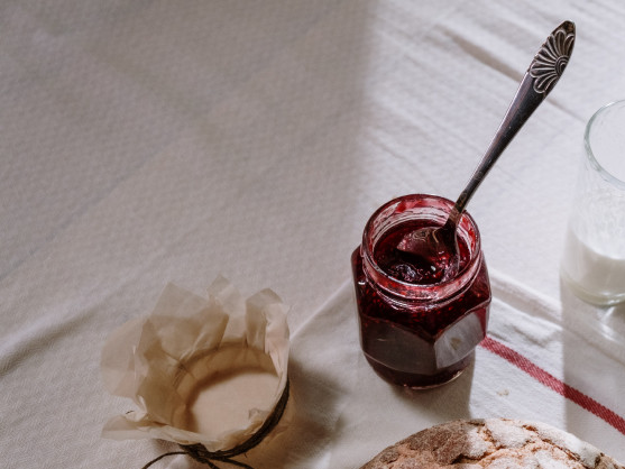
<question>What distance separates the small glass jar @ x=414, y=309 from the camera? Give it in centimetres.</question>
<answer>60.7 centimetres</answer>
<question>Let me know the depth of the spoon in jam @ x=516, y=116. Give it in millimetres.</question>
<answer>606 millimetres</answer>
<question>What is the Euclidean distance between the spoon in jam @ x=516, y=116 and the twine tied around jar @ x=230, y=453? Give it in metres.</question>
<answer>0.228 metres</answer>
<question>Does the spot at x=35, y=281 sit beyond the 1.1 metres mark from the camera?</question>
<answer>no</answer>
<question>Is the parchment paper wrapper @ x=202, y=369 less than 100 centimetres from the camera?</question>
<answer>yes</answer>
